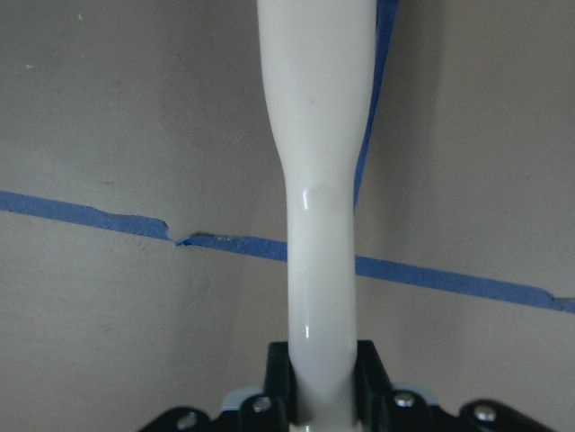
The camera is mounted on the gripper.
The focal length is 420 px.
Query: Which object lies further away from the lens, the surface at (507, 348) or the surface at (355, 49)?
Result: surface at (507, 348)
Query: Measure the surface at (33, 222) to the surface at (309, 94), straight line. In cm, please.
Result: 16.1
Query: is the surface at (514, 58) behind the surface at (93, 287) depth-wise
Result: no
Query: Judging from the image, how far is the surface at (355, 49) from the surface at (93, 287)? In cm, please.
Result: 17.2
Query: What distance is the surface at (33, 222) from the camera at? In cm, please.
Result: 20.9
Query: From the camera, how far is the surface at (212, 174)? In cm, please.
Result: 19.8
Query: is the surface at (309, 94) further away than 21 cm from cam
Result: no
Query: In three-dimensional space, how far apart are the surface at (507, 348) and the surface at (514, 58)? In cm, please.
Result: 13.8
